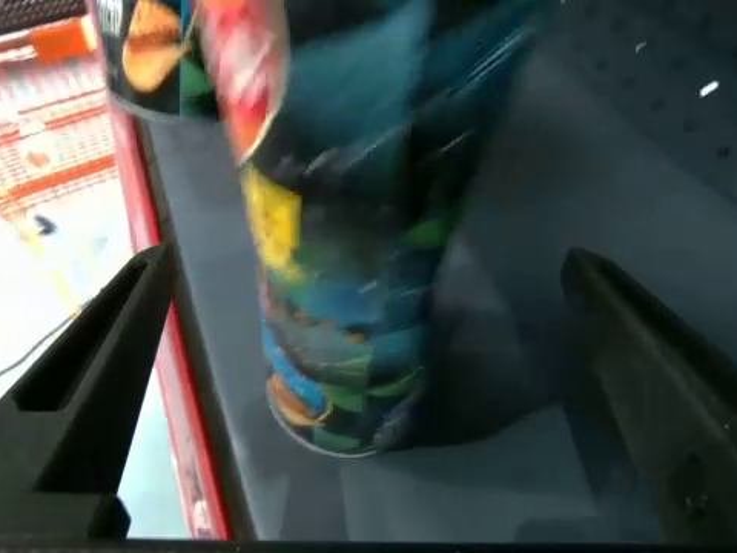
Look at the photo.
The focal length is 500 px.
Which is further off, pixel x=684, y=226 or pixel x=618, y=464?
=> pixel x=684, y=226
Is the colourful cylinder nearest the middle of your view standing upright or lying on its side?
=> It is standing upright.
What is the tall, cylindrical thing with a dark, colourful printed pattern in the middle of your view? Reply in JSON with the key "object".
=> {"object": "can"}
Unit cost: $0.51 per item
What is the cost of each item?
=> Each item costs $0.51.
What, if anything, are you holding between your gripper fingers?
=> Nothing, the fingers are apart
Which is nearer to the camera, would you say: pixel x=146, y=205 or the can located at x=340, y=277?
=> the can located at x=340, y=277
